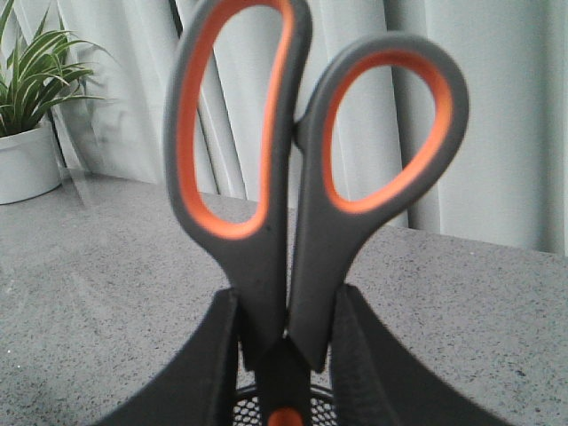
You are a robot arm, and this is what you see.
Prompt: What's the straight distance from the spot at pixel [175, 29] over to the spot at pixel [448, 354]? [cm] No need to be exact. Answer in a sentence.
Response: That's roughly 57 centimetres.

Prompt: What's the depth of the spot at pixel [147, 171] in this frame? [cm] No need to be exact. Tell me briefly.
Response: About 86 centimetres.

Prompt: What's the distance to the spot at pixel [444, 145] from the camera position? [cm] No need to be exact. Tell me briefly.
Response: About 11 centimetres.

